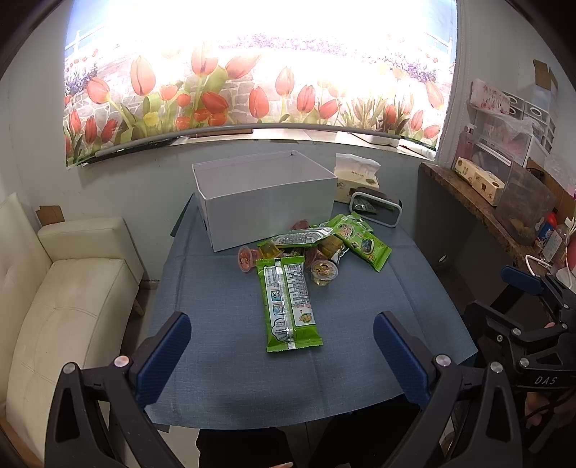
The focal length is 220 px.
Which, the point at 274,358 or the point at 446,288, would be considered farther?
the point at 446,288

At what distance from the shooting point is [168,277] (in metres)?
0.371

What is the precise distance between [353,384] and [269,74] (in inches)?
29.11

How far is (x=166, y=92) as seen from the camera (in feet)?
1.489

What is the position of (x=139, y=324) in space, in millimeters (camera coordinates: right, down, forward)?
(-713, 369, 871)

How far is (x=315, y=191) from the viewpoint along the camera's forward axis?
0.451 m

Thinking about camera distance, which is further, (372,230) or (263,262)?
(372,230)

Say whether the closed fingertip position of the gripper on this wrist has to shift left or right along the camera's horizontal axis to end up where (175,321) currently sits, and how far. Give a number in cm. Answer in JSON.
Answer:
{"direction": "left", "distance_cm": 5.1}

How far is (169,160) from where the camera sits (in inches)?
24.95

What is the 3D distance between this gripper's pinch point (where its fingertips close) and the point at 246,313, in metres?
0.219

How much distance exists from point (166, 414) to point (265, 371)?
0.510ft

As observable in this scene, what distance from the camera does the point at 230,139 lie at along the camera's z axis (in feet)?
2.077

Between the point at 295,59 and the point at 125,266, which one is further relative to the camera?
the point at 125,266

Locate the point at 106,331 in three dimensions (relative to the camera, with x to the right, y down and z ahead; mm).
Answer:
(-631, 291, 549)

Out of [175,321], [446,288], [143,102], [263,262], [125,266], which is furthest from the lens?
[446,288]

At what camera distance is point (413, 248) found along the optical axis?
47.9 cm

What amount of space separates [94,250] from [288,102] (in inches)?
37.61

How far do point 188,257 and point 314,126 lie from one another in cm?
54.5

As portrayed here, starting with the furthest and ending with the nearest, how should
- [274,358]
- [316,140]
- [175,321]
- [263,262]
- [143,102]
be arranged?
[316,140]
[143,102]
[263,262]
[274,358]
[175,321]

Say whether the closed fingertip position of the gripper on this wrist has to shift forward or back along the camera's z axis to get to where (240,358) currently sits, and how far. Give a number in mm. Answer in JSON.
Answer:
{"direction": "forward", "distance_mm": 146}

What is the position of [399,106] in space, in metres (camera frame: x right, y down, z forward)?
(0.417, -0.519, 0.604)

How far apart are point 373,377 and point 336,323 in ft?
0.345

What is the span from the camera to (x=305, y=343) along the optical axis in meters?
0.295

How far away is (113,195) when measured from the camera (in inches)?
26.01

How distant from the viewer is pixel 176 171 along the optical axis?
0.664 m

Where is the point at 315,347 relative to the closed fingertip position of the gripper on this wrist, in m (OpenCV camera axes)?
(0.044, 0.107, 0.165)
